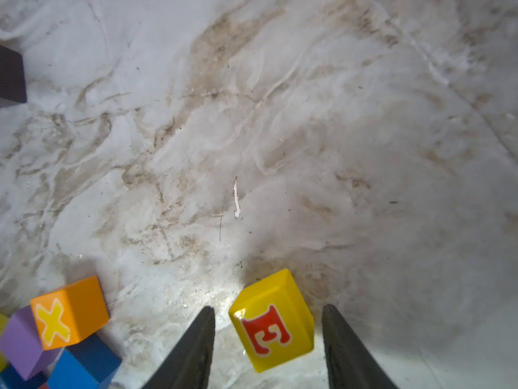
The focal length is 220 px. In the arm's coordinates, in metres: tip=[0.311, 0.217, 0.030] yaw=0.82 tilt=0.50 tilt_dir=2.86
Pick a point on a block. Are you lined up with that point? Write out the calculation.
Block: at (272, 319)
Going straight down, the gripper lands at: (270, 318)
Offset right in the picture ≈ 0.002 m
Offset up in the picture ≈ 0.003 m
Picture right, in the arm's axes = (cos(yaw), sin(yaw)) = (cos(0.82), sin(0.82)) = (0.682, 0.731)
Picture up, in the arm's axes = (-sin(yaw), cos(yaw)) = (-0.731, 0.682)
Move = offset right × picture right + offset up × picture up = 0.002 × (0.682, 0.731) + 0.003 × (-0.731, 0.682) = (-0.001, 0.004) m
Target = tip + move = (0.311, 0.217) + (-0.001, 0.004) = (0.310, 0.221) m
Length of the move = √((-0.001)² + 0.004²) = 0.004 m
Lined up (within 0.02 m)? 0.004 < 0.02, so yes
